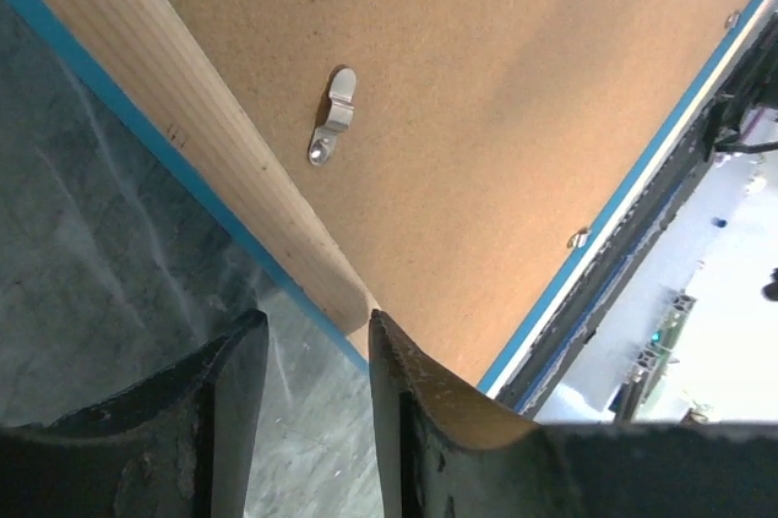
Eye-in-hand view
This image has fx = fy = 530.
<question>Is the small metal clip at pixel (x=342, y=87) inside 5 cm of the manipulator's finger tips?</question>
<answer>No.</answer>
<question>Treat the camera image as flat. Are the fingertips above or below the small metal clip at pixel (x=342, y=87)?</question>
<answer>Below.</answer>
